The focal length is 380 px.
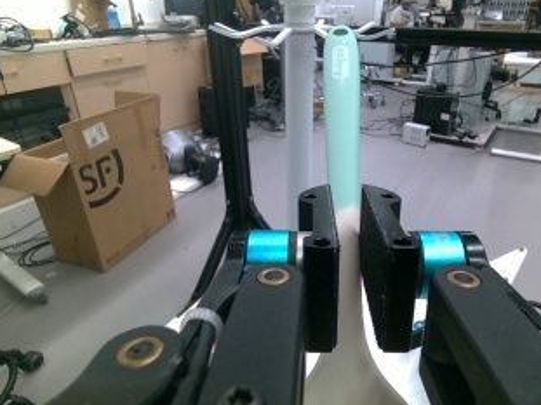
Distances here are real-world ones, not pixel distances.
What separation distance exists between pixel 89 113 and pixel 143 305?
167.2 cm

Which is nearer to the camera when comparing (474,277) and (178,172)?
(474,277)

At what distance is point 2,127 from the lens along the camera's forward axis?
2287 millimetres

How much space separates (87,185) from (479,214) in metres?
1.94

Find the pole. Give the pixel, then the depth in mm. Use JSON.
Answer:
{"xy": [296, 105], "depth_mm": 248}

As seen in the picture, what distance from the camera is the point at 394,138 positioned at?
317.6 cm

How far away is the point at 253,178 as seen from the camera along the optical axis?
102.73 inches

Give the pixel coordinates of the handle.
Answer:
[341,113]

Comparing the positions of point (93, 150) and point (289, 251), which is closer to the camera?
point (289, 251)

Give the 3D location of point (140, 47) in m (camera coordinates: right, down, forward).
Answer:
(-0.957, -1.149, 2.896)

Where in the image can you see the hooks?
(235,33)

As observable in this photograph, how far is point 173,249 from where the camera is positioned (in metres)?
1.88

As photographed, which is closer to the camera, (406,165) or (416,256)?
(416,256)

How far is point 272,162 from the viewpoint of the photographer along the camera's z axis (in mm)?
2851

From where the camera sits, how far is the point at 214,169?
8.200 feet

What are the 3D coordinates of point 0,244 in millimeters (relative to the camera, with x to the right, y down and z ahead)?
(-1319, 206, 1999)

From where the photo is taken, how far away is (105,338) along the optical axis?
55.29 inches

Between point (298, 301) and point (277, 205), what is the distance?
2.18 m

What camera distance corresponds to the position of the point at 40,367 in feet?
4.31

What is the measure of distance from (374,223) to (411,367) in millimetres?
471
